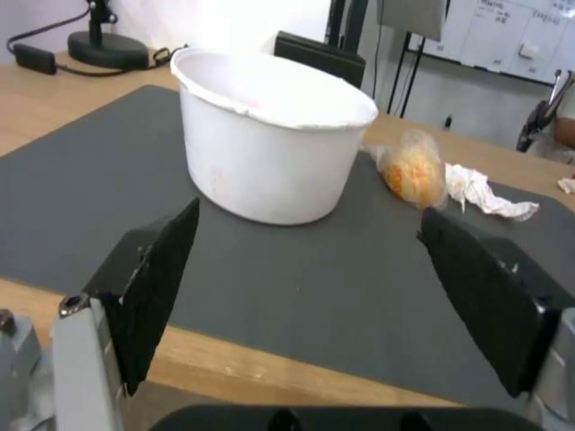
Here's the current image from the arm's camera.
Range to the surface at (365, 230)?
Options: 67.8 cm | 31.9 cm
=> 31.9 cm
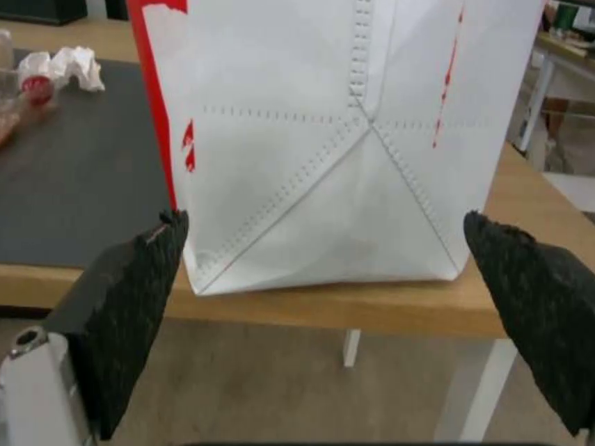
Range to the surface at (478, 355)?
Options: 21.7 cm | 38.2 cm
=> 38.2 cm
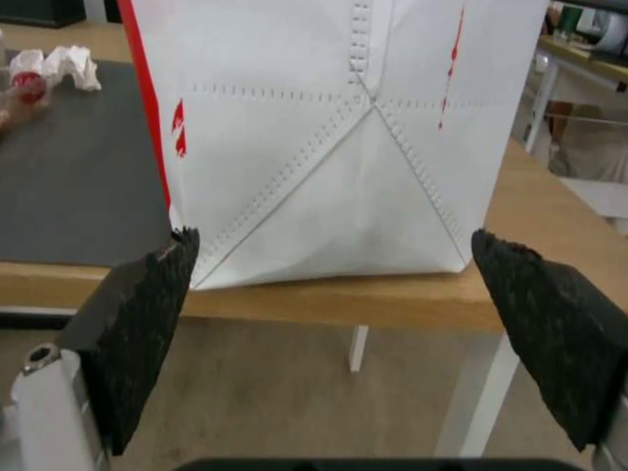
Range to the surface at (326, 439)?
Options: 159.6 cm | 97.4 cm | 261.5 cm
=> 97.4 cm
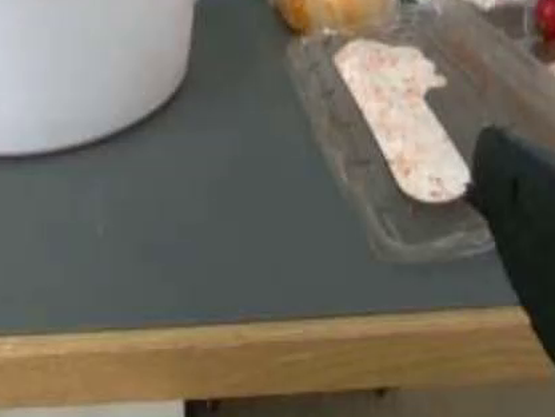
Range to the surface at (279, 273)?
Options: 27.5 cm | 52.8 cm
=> 27.5 cm
